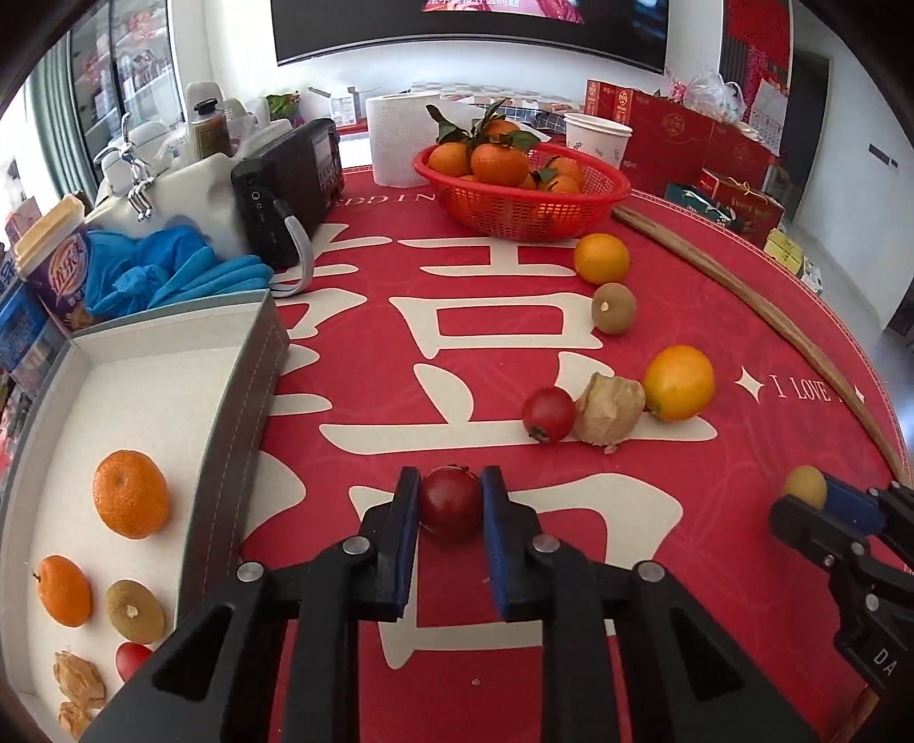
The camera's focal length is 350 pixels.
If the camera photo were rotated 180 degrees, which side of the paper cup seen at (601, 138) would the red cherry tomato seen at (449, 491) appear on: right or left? Right
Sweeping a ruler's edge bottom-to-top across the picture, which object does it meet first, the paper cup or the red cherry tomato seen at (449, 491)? The red cherry tomato
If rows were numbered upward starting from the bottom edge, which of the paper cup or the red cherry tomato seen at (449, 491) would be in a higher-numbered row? The paper cup
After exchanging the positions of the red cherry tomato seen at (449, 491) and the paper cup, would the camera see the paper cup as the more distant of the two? No
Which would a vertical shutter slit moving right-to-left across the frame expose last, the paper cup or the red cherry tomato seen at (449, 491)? The red cherry tomato
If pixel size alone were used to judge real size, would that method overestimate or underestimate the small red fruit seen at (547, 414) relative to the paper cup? Overestimate
